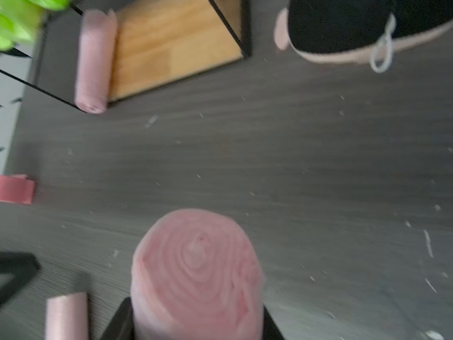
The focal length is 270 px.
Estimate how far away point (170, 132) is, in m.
0.351
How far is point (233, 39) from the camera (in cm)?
30.9
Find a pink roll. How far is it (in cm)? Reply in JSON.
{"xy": [198, 277], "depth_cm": 7.6}
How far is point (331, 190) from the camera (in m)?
0.231
